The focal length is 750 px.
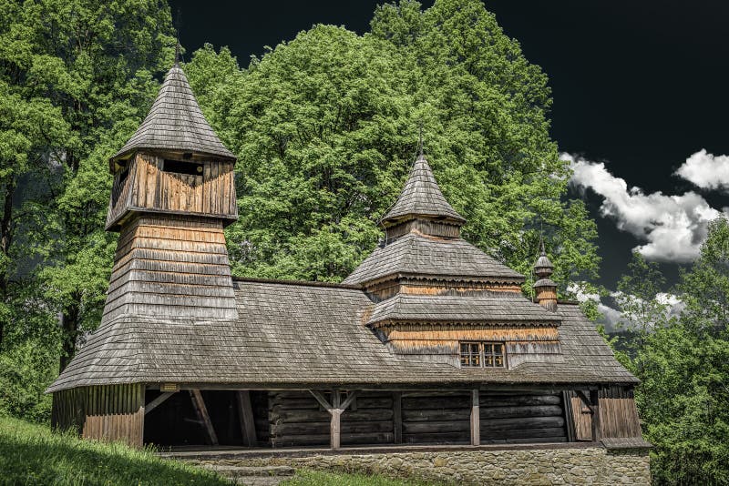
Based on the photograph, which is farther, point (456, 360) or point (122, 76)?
point (122, 76)

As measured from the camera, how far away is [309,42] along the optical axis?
37781 millimetres

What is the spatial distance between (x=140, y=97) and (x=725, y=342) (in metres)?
31.7

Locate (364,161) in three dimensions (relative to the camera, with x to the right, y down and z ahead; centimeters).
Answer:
(-2, -390, 3559)

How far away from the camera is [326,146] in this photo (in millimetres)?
33906

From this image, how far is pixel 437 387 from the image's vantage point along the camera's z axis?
888 inches

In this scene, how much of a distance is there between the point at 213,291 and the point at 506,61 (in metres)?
27.3

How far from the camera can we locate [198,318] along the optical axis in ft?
71.7

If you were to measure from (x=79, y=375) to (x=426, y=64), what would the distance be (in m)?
29.7

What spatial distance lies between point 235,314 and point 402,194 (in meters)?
9.26

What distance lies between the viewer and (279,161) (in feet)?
110

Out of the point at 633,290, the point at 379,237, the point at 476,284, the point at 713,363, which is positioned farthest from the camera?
the point at 633,290

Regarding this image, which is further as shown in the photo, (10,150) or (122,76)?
(122,76)

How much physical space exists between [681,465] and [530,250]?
1407cm

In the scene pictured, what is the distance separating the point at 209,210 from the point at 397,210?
7569 millimetres

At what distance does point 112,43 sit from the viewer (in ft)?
115

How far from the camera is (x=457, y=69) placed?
42.1 metres

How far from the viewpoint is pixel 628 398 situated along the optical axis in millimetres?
26219

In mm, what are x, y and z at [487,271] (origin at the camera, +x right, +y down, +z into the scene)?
(4241, 993, 25781)

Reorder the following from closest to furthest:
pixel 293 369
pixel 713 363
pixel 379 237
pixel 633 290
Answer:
pixel 293 369 → pixel 379 237 → pixel 713 363 → pixel 633 290

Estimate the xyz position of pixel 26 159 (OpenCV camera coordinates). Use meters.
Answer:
(-14.03, -3.47, 30.97)

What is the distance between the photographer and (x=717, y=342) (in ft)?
126

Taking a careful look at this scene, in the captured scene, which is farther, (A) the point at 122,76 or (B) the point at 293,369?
(A) the point at 122,76
